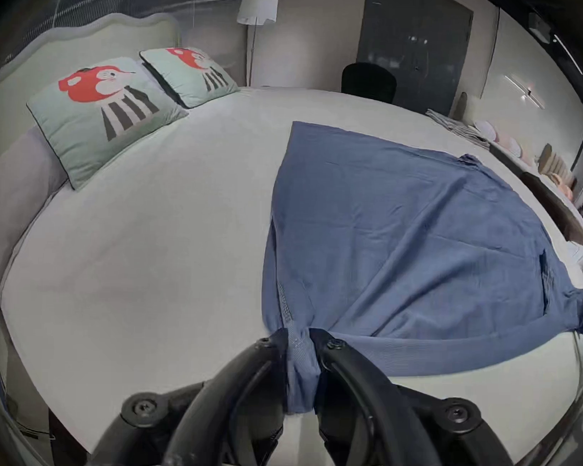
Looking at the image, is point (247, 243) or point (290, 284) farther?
point (247, 243)

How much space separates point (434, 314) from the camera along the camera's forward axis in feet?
0.44

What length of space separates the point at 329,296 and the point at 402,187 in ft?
0.65

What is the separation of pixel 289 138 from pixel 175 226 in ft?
0.84

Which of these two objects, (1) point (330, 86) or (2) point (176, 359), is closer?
(2) point (176, 359)

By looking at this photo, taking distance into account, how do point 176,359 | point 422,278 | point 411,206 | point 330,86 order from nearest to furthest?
point 176,359, point 422,278, point 411,206, point 330,86

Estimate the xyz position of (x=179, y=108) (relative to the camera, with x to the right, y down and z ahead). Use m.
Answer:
(-0.353, -0.392, 0.498)

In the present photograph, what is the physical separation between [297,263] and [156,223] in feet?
0.55

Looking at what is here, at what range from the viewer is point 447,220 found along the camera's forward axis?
0.21m

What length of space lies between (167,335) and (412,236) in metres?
0.24

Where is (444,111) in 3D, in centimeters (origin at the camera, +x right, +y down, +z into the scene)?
(208.0, -175.5, 195.6)

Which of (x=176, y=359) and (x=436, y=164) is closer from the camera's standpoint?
(x=176, y=359)

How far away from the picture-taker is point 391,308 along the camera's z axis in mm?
139

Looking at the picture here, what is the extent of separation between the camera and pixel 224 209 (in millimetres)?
215

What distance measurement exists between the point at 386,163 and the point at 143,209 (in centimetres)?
36.0

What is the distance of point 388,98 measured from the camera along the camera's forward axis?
1.36m

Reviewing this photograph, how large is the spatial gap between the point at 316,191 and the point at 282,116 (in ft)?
1.18

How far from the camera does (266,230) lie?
19.6 cm

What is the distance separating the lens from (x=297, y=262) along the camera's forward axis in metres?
0.17

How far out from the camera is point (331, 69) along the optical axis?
1.93 metres

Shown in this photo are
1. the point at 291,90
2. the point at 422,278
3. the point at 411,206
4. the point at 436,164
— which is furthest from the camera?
the point at 291,90

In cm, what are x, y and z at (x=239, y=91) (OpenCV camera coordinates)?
(-27.9, -74.2, 88.2)

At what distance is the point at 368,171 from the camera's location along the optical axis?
0.900ft
